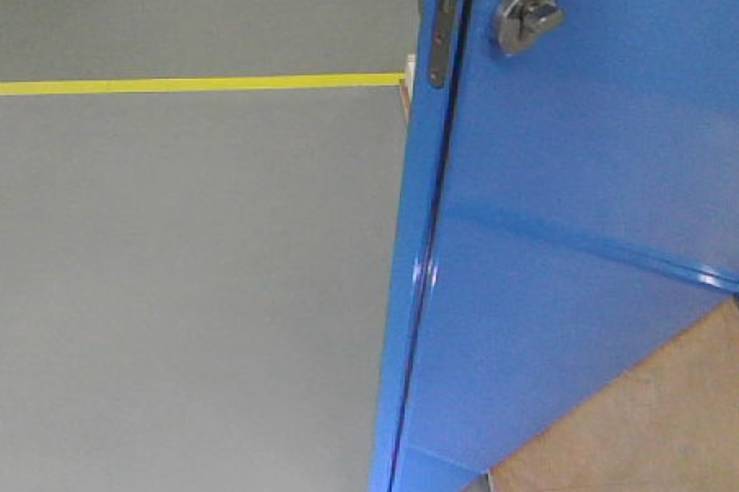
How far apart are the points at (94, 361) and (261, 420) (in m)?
0.354
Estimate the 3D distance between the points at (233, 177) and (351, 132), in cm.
33.5
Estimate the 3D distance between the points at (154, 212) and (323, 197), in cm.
38.9
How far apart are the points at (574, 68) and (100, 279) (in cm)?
121.9
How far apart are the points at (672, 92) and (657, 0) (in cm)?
16.5
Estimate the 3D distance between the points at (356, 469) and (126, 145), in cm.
107.7
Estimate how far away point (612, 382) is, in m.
1.517
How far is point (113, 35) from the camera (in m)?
2.330
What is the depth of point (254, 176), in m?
1.944
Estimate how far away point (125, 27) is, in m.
2.344
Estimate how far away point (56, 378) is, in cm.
156.0
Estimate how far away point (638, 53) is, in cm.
78.6
